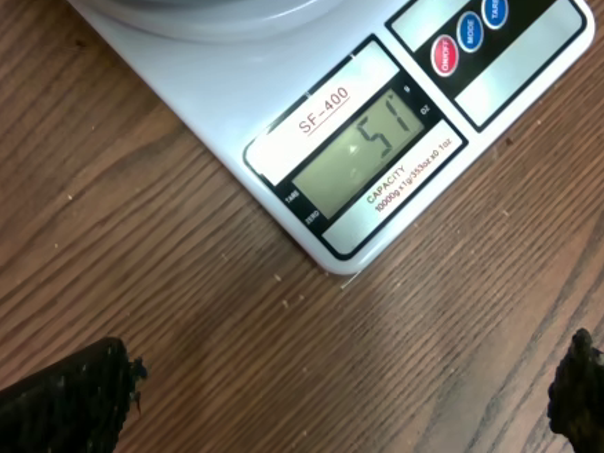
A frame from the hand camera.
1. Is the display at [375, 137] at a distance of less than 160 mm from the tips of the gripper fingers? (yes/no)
yes
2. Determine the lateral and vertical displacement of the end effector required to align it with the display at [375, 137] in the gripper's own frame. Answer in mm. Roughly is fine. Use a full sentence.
To center the display at [375, 137] on the tool axis, the gripper moves 9 mm right and 22 mm up.
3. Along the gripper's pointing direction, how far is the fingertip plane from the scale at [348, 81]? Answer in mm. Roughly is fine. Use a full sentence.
The remaining forward travel before the fingers are even with the scale at [348, 81] is 98 mm.
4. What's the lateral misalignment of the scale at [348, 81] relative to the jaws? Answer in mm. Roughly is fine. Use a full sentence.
The lateral move that lines the hand up with the scale at [348, 81] is 1 mm left.
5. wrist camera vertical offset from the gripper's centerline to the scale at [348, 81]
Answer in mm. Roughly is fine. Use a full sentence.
According to the wrist camera, the scale at [348, 81] sits relative to the claw's center line at 41 mm up.
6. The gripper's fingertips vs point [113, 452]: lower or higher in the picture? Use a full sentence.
In the picture, the gripper's fingertips appear higher than point [113, 452].
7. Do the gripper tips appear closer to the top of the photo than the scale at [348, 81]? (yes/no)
No.
